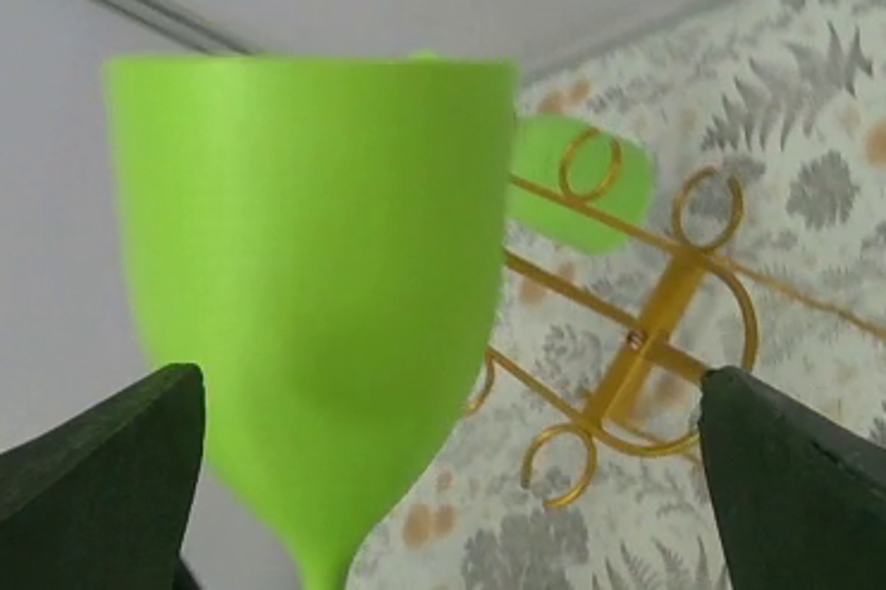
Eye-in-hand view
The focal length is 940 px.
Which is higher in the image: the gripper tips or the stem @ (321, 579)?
The gripper tips.

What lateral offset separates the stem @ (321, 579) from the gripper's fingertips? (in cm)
2.9 centimetres to the left.

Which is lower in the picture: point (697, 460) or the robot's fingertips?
Point (697, 460).

